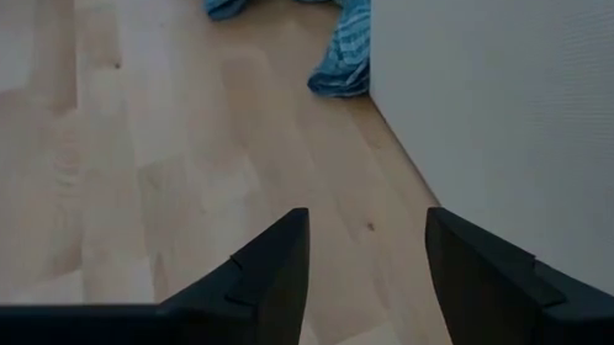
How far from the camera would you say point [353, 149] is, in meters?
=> Its depth is about 0.312 m.
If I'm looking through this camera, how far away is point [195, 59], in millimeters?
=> 392 mm from the camera.
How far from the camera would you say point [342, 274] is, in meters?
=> Point [342, 274] sits about 0.258 m away.
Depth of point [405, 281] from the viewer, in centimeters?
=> I'd estimate 25.0 cm.
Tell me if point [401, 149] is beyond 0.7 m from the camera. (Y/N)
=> N
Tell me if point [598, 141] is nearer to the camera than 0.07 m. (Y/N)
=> N
